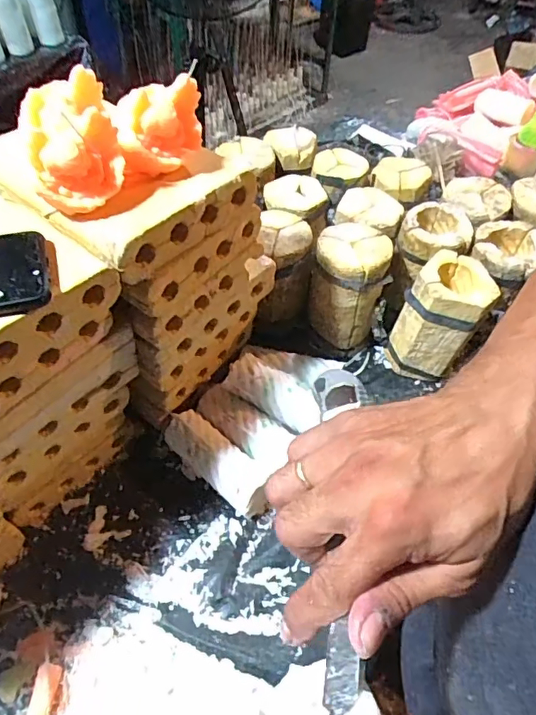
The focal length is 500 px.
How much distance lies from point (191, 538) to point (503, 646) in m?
0.384

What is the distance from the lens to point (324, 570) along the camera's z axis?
22.9 centimetres

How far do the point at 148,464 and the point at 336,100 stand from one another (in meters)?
2.378

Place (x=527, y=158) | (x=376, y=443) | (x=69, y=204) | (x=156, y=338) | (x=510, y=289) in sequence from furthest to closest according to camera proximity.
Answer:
(x=527, y=158), (x=510, y=289), (x=156, y=338), (x=69, y=204), (x=376, y=443)

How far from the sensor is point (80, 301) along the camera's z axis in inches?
14.56

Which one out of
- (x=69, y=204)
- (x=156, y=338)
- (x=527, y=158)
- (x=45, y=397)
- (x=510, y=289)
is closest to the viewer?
(x=69, y=204)

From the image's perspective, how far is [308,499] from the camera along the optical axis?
0.241 m

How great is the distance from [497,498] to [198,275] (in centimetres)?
32.8

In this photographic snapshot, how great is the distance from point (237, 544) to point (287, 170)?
0.523m

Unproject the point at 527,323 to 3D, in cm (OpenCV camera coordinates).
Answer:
(15.2, -2.0, 29.2)

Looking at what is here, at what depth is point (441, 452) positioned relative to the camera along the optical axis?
0.755 ft

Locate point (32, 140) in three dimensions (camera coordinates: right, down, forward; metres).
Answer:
(-0.165, -0.152, 0.351)

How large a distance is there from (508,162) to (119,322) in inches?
32.84

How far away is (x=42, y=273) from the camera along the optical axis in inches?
13.64

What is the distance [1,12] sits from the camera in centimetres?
121.4

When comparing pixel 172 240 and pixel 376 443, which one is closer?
pixel 376 443

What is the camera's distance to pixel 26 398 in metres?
0.400

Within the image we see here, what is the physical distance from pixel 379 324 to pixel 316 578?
465 mm

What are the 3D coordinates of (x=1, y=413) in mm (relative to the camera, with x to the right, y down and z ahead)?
(-207, 44, 387)

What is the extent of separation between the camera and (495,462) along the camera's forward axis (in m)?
0.228

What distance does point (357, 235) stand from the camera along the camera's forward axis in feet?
2.042

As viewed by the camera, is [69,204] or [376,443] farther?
[69,204]

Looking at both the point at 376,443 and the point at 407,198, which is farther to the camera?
the point at 407,198
